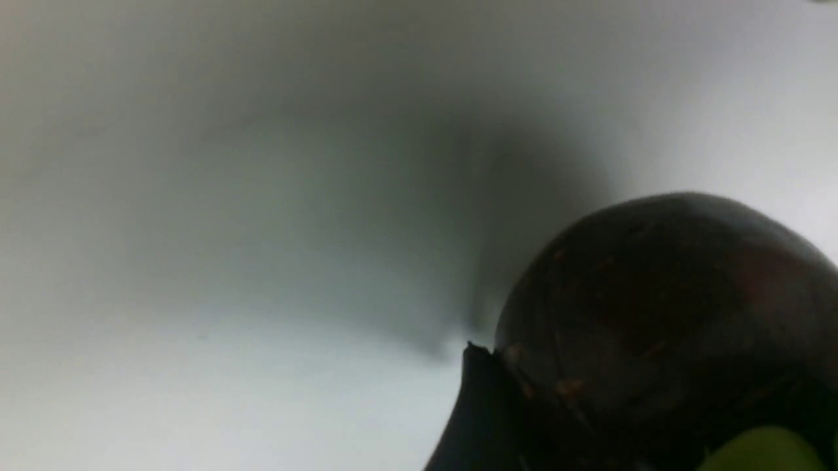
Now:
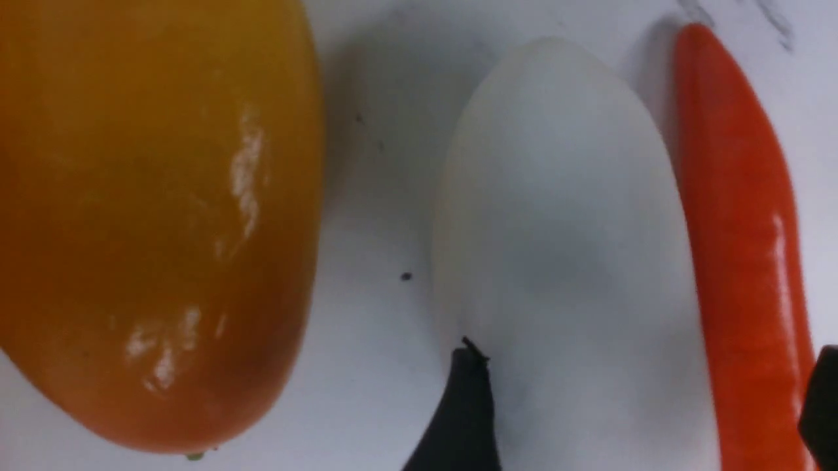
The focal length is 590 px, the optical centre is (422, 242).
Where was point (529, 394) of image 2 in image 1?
out of view
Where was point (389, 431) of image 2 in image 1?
out of view
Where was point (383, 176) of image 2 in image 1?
out of view
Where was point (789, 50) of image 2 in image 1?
out of view
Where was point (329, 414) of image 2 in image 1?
out of view
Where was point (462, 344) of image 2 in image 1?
on the gripper
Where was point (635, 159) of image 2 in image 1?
out of view
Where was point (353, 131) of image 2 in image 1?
out of view
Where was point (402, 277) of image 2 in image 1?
out of view
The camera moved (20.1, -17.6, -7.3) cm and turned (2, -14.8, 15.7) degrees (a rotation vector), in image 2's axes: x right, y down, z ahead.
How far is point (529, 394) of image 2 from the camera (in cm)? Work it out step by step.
Same point in image 1: out of view, so can't triangulate
Depth ≈ 11.1 cm
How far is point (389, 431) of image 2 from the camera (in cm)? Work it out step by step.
Same point in image 1: out of view, so can't triangulate
Depth ≈ 17.9 cm
